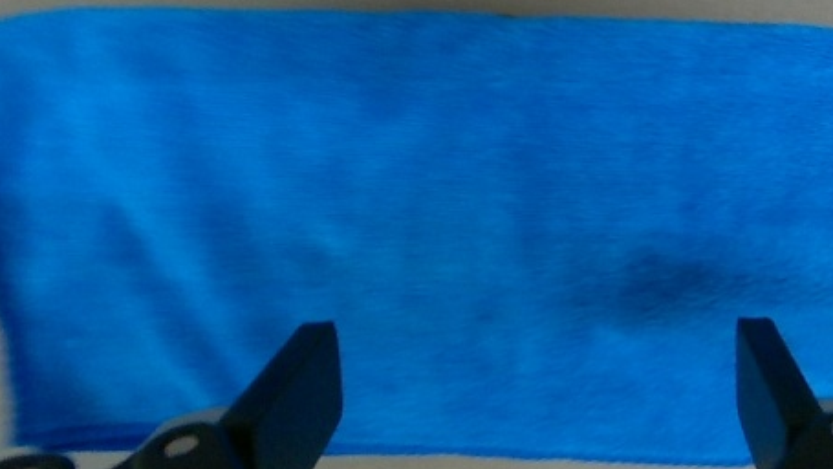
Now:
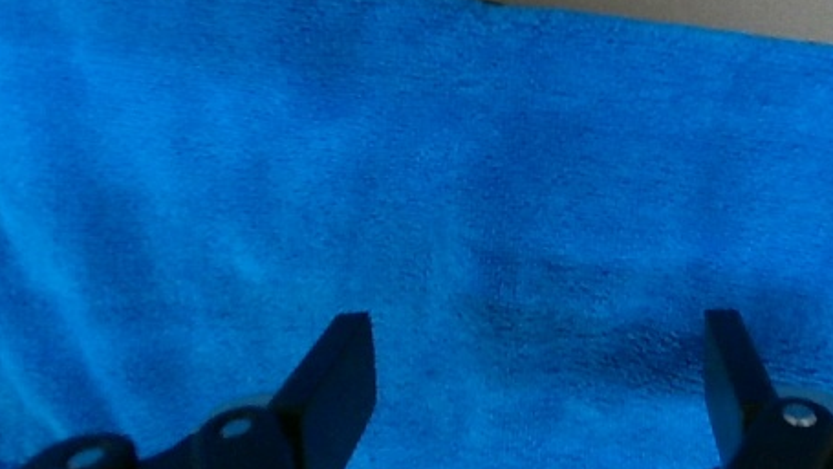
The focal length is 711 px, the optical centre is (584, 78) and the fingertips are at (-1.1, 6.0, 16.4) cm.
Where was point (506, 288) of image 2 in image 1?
[539, 239]
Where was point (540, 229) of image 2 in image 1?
[562, 190]
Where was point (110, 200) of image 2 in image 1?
[222, 199]
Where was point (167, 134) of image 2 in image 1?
[263, 143]
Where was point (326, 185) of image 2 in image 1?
[391, 172]
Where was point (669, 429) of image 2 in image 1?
[679, 342]
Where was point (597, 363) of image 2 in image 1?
[617, 295]
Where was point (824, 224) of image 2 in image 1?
[783, 164]
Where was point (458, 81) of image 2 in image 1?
[488, 78]
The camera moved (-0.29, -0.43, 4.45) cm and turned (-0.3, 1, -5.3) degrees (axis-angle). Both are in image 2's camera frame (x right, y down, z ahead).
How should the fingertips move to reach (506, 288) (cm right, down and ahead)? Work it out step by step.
In image 1: (539, 239)
Lens distortion: small
With the camera's turn undone = (539, 239) rotated by (0.3, -1, 5.3) degrees = (512, 230)
Parallax in y = 230 - 288 = -58 px
Pixels from centre = 230 - 78 = 152 px
Depth = (focal length * move down - pixels from centre * move ahead) / parallax = (711 * (-0.43) - 152 * 4.45) / (-58) = (-305.73 - 676.4) / (-58) = -982.13 / (-58) = 16.9 cm
Right of the camera = (x - centre x) * depth / focal length = (506 - 584) * 16.9 / 711 = -1.9 cm
Down from the camera = (y - centre y) * depth / focal length = (288 - 78) * 16.9 / 711 = 5.0 cm
Offset = (right, down, depth) - fingertips = (-1.9, 5.0, 16.9) - (-1.1, 6.0, 16.4) = (-0.8, -1.0, 0.5) cm
Between the fingers? maybe
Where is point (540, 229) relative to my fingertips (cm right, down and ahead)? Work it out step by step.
In image 1: (562, 190)
Lens distortion: small
With the camera's turn undone = (562, 190) rotated by (0.3, -1, 5.3) degrees = (540, 183)
Parallax in y = 183 - 229 = -46 px
Pixels from centre = 183 - 78 = 105 px
Depth = (focal length * move down - pixels from centre * move ahead) / parallax = (711 * (-0.43) - 105 * 4.45) / (-46) = (-305.73 - 467.25) / (-46) = -772.98 / (-46) = 16.8 cm
Right of the camera = (x - centre x) * depth / focal length = (540 - 584) * 16.8 / 711 = -1.0 cm
Down from the camera = (y - centre y) * depth / focal length = (229 - 78) * 16.8 / 711 = 3.6 cm
Offset = (right, down, depth) - fingertips = (-1.0, 3.6, 16.8) - (-1.1, 6.0, 16.4) = (0.1, -2.4, 0.4) cm
Between the fingers? no
